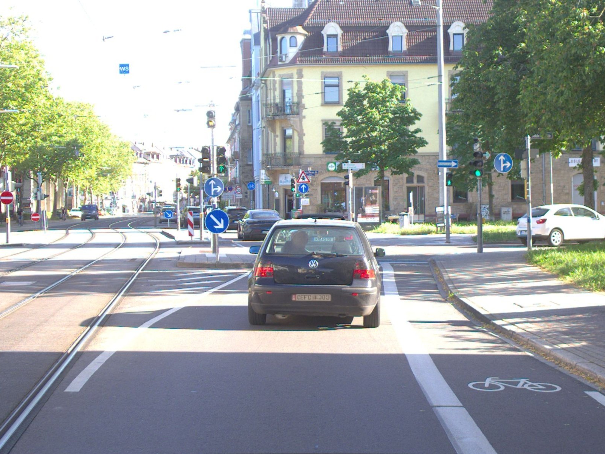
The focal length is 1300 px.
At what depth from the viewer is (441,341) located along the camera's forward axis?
1523cm

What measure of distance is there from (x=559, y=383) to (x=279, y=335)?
4.87 metres

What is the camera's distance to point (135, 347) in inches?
552

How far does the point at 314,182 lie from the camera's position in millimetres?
75739

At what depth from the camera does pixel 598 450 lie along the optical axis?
27.5ft

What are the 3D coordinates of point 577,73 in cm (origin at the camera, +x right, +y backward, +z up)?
(521, -2449, 289)

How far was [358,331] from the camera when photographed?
53.3 feet

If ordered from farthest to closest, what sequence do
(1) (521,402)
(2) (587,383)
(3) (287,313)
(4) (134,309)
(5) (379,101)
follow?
(5) (379,101)
(4) (134,309)
(3) (287,313)
(2) (587,383)
(1) (521,402)

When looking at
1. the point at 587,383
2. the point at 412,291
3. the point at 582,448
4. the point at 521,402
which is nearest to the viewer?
the point at 582,448

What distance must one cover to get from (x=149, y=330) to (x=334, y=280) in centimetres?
239

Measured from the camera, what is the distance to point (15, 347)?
13946mm

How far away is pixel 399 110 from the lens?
255 ft

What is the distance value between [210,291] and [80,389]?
1215cm

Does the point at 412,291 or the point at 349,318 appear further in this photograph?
the point at 412,291

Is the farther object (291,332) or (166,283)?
(166,283)

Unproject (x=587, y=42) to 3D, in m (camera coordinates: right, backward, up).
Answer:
(5.23, -23.79, 3.36)

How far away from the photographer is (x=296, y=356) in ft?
44.1

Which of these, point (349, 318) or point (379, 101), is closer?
point (349, 318)

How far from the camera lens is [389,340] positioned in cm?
1527

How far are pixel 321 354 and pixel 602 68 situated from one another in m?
12.1

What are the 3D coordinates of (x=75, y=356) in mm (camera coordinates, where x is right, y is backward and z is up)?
(-2363, -13459, -1330)

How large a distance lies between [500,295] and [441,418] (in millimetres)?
12236

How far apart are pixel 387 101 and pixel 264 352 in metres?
64.3
